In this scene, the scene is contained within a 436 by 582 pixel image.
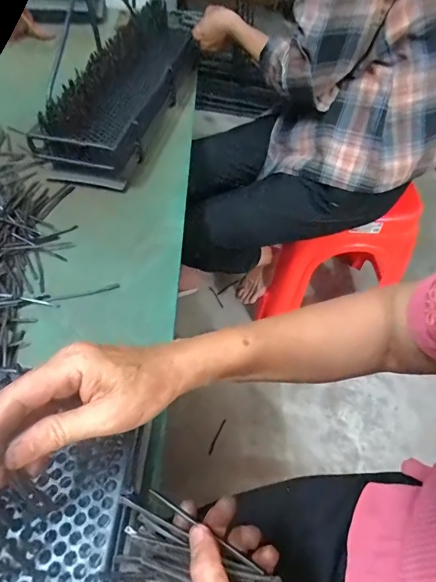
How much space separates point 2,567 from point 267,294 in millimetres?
906

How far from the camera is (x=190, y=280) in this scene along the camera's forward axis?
128.6 cm

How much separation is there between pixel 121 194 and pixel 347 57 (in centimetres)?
42.3

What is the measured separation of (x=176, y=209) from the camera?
612mm

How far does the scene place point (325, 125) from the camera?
2.258 feet

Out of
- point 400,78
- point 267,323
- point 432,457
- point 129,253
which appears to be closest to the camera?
point 267,323

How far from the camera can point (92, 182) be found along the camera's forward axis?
0.64 metres

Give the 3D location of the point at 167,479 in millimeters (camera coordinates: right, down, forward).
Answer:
(-116, 435, 866)

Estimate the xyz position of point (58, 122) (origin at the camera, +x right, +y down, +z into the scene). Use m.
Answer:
(-0.252, -0.265, 0.607)

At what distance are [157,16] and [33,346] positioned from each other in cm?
75.9

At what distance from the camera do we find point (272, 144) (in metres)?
0.83

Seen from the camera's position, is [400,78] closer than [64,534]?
No

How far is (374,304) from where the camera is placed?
0.33 m

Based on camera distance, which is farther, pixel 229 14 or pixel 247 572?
pixel 229 14

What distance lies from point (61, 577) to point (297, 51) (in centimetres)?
72.3

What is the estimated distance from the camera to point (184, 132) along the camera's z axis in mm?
812

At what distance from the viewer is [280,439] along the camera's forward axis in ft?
3.21

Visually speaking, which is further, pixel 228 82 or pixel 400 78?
pixel 228 82

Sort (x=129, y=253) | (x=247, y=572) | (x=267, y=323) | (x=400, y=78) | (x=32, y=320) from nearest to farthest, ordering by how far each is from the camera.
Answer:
(x=247, y=572), (x=267, y=323), (x=32, y=320), (x=129, y=253), (x=400, y=78)

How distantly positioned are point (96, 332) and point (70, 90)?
43.2cm

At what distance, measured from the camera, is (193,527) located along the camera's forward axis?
0.850 feet

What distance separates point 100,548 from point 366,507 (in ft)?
0.75

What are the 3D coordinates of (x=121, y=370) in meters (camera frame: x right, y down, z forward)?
(-0.062, 0.051, 0.243)
